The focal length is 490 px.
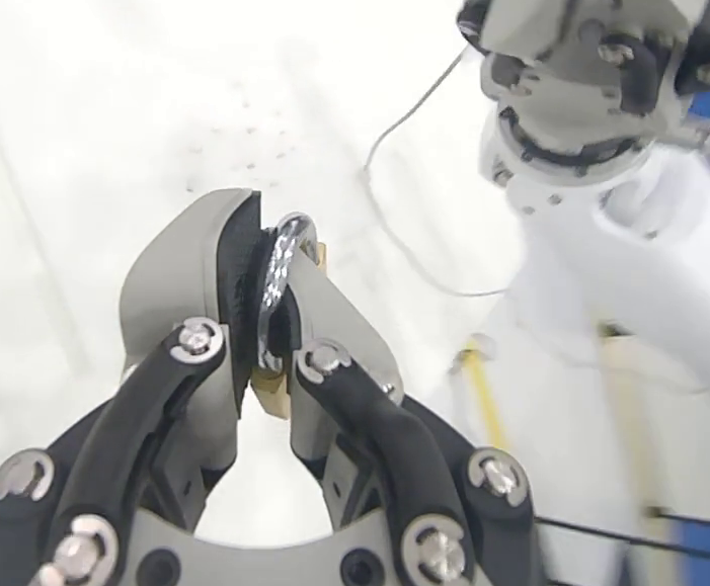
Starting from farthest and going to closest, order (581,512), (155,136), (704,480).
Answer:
(704,480) → (581,512) → (155,136)

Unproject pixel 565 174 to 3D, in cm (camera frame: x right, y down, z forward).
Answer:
(10.8, -6.1, 26.3)

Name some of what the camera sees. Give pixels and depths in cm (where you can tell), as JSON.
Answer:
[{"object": "thin white cable", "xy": [409, 113]}, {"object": "silver shackle", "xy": [284, 267], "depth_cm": 10.6}]

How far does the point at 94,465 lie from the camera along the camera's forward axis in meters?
0.07

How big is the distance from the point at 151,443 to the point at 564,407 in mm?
3044

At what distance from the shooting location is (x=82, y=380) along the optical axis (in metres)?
0.23

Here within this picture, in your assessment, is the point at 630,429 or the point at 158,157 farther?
the point at 630,429

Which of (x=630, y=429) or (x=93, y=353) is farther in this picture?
(x=630, y=429)

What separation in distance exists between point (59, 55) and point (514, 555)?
26.6 centimetres

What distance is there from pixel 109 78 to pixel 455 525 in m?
0.26

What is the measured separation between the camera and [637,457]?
13.041 feet

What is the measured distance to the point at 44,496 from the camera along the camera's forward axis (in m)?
0.07

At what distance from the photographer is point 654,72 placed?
5.89 inches

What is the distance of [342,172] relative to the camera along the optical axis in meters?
0.39

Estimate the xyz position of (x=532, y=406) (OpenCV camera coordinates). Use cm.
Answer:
(81.7, 52.3, 248.1)

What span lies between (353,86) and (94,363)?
0.994ft

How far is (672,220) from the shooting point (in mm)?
310

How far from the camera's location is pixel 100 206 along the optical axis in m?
0.23
